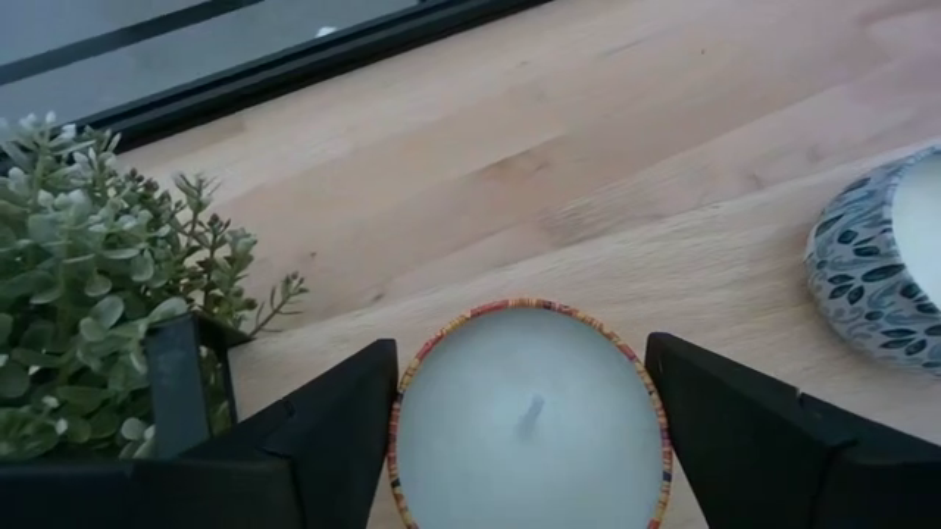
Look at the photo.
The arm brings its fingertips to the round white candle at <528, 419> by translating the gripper 0.001 metres to the right, 0.009 metres down and 0.013 metres back.
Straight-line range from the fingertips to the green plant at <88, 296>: 0.106 metres.
